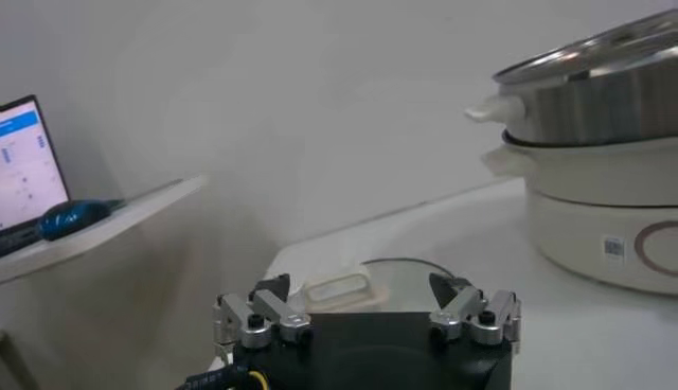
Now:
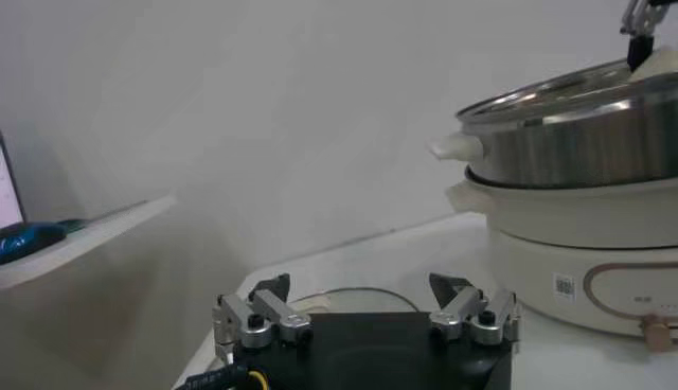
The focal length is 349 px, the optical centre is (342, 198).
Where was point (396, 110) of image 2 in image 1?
[425, 80]
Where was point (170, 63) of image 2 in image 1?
[196, 43]
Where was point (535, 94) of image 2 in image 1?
[578, 53]
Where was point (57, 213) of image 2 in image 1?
[99, 196]
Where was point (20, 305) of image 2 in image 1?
[72, 283]
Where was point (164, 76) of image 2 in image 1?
[192, 57]
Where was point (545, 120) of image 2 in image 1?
[592, 72]
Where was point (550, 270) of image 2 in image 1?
[598, 232]
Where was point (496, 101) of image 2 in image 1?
[535, 61]
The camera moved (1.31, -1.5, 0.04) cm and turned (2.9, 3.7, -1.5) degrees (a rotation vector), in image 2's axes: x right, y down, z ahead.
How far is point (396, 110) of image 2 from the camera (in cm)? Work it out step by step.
Same point in image 1: (425, 80)
Lens distortion: small
Corrected for the turn = (425, 80) rotated by (-2.9, -3.7, 1.5) degrees = (403, 103)
Shift in x = 403 - 396 = 7 px, too small to triangulate
Estimated depth ≈ 67.8 cm
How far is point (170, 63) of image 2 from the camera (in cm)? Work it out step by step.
Same point in image 1: (196, 43)
Lens distortion: small
Corrected for the turn = (196, 43) rotated by (-2.9, -3.7, 1.5) degrees = (176, 56)
Shift in y = 56 - 63 = -7 px, too small to triangulate
Estimated depth ≈ 67.6 cm
